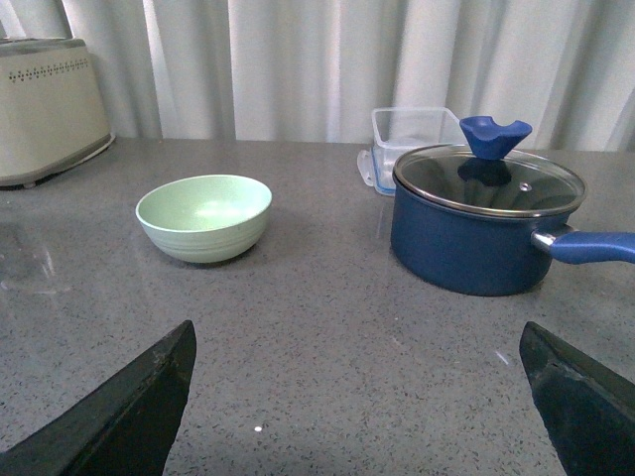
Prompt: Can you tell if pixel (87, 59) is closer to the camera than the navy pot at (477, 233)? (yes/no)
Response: No.

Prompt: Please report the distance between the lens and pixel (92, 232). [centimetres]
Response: 46 cm.

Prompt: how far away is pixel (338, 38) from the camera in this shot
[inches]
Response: 26 in.

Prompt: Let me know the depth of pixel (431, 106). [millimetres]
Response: 705 mm.

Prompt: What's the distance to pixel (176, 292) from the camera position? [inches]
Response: 14 in.

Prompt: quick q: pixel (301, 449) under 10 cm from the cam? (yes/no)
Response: No.

